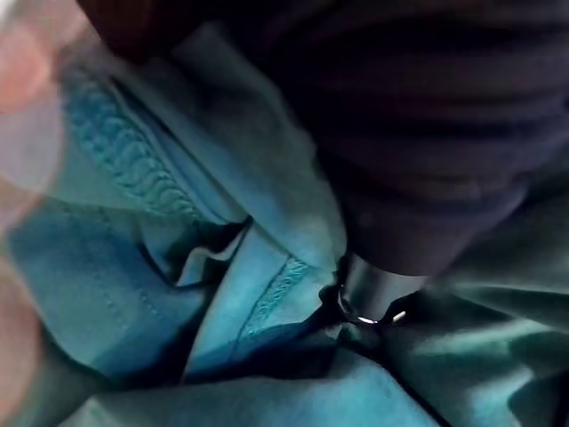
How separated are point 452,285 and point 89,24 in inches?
4.61

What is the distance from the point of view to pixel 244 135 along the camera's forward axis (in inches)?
2.81

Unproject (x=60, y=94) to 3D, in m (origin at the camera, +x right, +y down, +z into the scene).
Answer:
(-0.074, -0.040, 0.085)

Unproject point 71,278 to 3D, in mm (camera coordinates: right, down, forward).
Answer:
(-59, 15, 72)

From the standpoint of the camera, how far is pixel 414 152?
5.5cm

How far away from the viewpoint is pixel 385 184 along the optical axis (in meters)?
0.063

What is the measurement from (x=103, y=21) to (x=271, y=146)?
4.7cm

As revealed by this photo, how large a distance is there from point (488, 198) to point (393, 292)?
36 mm

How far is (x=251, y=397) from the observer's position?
0.072 m

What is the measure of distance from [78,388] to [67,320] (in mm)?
20

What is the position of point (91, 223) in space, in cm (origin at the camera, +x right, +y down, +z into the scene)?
(-5.6, 0.0, 7.6)

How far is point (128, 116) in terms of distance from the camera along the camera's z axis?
66mm

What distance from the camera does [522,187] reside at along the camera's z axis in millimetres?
62

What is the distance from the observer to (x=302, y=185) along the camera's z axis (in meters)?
0.073

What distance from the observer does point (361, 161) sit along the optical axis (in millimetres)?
60

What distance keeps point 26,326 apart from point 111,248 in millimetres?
27

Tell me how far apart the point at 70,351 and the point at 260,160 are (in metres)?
0.071

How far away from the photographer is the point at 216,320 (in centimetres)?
7.9
